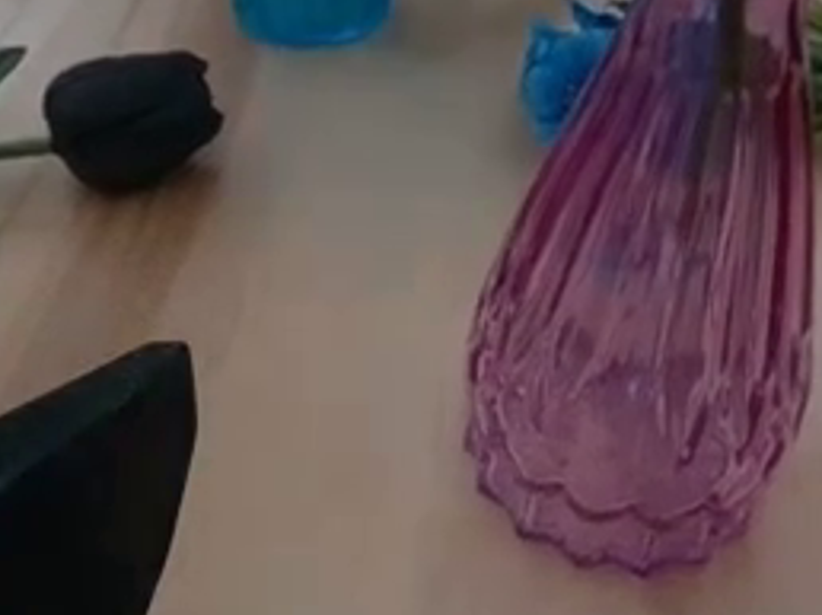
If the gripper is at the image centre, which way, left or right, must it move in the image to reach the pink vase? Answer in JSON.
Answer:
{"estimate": "right"}
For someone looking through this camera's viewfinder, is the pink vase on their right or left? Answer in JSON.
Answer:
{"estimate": "right"}
